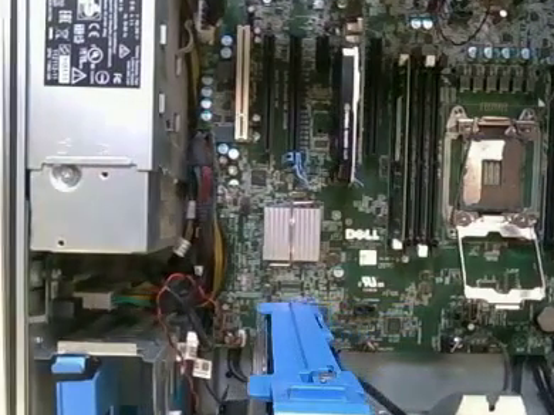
Q: So how far away from us is point x=189, y=330 in this picture? No need to be exact.
A: 40 centimeters.
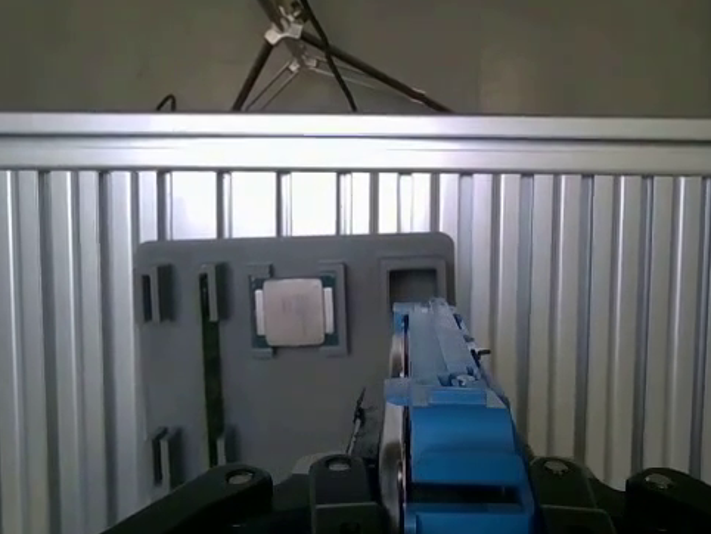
Q: So how far away from us is point x=686, y=388 in this picture? No need to be exact.
A: 38 centimeters.
